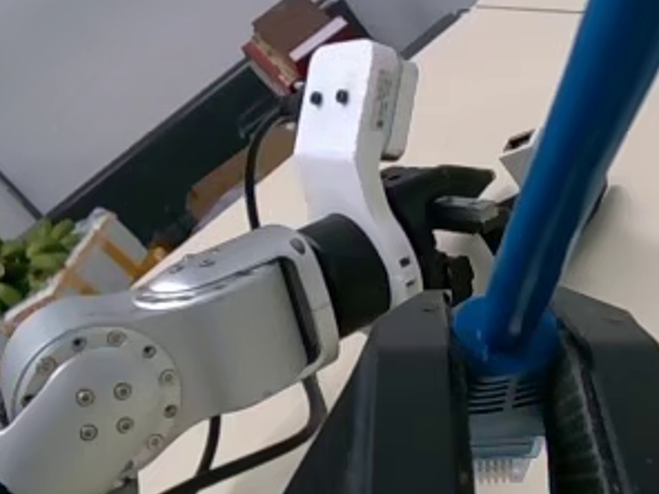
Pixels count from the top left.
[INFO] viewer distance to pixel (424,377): 7 cm
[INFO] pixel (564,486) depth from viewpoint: 8 cm
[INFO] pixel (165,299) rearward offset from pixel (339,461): 23 cm
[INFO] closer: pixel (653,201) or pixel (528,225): Pixel (528,225)
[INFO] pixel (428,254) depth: 35 cm
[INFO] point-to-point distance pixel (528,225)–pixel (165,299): 24 cm
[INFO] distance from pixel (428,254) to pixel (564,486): 28 cm
